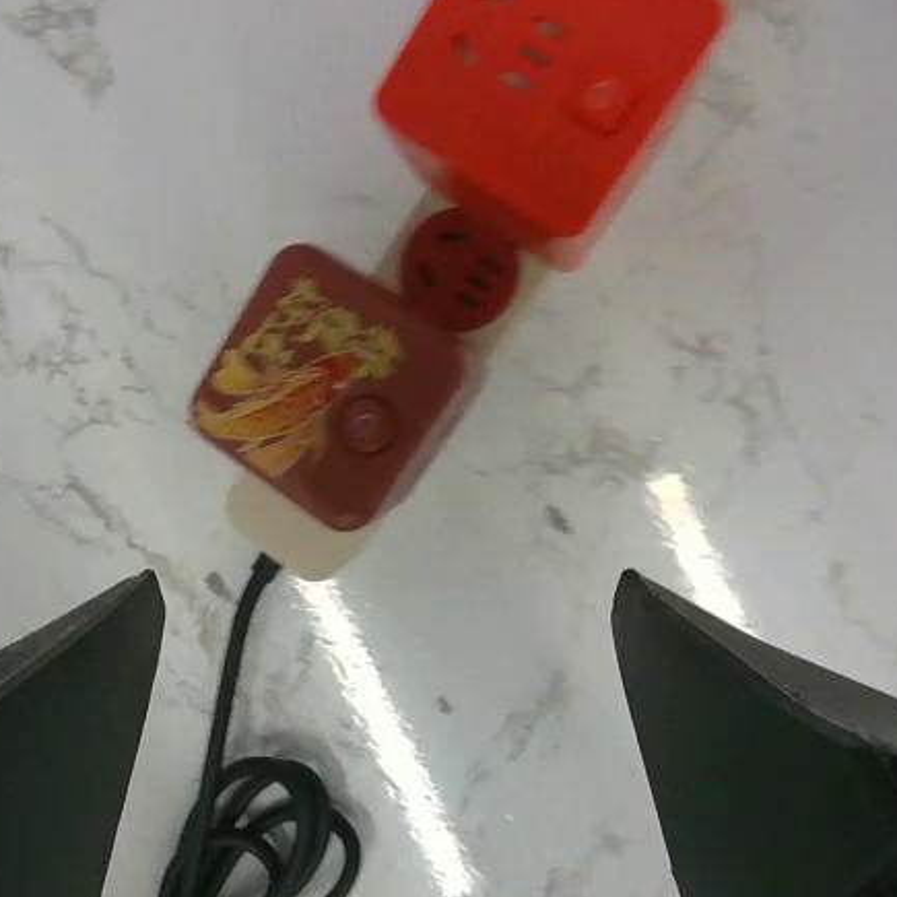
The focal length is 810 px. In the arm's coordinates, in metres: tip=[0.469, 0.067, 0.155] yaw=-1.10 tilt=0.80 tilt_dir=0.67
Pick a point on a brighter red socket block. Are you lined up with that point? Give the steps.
Brighter red socket block: pixel (528, 102)
Spot straight below the gripper: (467, 512)
Error right in the image ≈ 0.024 m
Error up in the image ≈ 0.103 m
Image right, in the arm's axes = (cos(yaw), sin(yaw)) = (cos(-1.10), sin(-1.10)) = (0.454, -0.891)
Image up, in the arm's axes = (-sin(yaw), cos(yaw)) = (0.891, 0.454)
Move = error right × image right + error up × image up = 0.024 × (0.454, -0.891) + 0.103 × (0.891, 0.454) = (0.103, 0.025) m
Goal = tip + move = (0.469, 0.067) + (0.103, 0.025) = (0.572, 0.092) m
Length of the move = √(0.103² + 0.025²) = 0.106 m
Lined up (within 0.02 m)? 0.106 ≥ 0.02, so no
